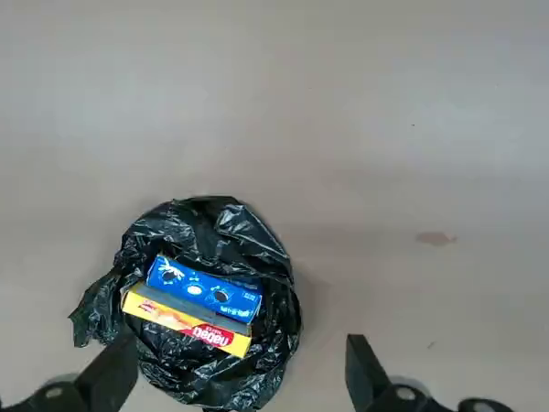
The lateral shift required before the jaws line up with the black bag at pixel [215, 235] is 6 centimetres left.
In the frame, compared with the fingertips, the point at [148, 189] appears higher.
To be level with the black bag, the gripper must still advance 34 centimetres.
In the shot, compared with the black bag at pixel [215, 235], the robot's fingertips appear lower.
